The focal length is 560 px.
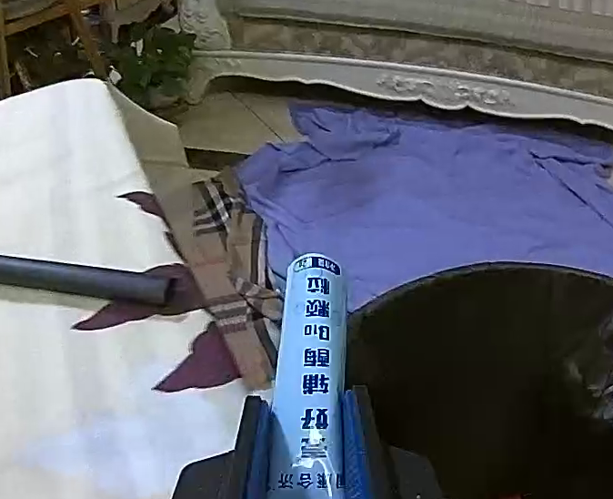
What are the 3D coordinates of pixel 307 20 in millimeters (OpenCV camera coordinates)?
(4, -652, 1498)

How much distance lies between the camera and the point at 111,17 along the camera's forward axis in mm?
2235

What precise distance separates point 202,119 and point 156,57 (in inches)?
10.17

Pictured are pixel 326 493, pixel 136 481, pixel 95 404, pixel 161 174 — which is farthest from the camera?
pixel 161 174

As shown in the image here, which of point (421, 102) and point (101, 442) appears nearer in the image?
point (101, 442)

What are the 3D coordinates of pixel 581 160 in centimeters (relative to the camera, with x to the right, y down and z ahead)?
(76.6, -25.4, 141.3)

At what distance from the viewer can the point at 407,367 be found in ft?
0.998

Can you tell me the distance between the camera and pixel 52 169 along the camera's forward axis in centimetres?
27.7

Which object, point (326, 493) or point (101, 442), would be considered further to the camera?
point (101, 442)

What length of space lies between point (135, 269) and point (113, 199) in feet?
0.175

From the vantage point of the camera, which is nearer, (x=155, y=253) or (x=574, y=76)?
(x=155, y=253)

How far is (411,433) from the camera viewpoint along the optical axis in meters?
0.318

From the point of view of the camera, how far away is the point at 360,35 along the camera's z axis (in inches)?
59.00

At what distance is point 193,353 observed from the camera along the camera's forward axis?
17.9cm

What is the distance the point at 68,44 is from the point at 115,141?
1.246 meters

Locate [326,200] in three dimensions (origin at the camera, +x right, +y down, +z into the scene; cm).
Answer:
(4.8, -11.4, 131.1)

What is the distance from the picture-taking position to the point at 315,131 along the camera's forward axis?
156.8 centimetres

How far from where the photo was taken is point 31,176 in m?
0.273

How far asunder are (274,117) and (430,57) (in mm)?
503

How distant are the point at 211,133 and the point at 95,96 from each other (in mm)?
1290

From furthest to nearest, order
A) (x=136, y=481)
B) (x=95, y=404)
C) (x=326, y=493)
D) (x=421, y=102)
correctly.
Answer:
(x=421, y=102) > (x=95, y=404) > (x=136, y=481) > (x=326, y=493)

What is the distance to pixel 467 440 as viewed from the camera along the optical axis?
1.080 feet

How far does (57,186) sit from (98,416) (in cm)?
14.7
